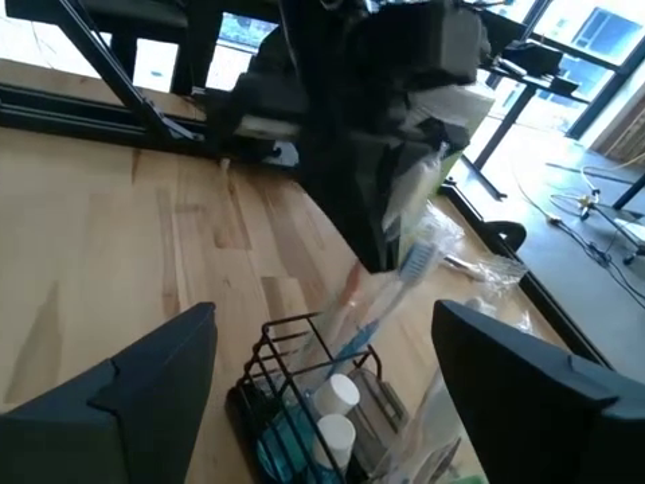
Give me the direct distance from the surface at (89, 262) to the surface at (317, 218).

A straight line from the surface at (89, 262) to the surface at (317, 218) would be 29.4 centimetres long.

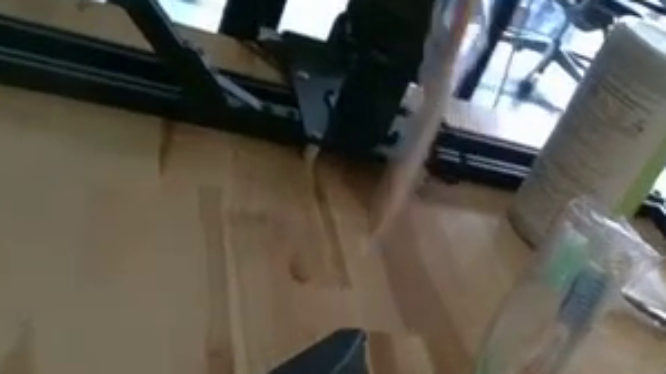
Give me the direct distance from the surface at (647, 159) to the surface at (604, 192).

A straight line from the surface at (647, 159) to the surface at (604, 192) would be 4.7 centimetres long.

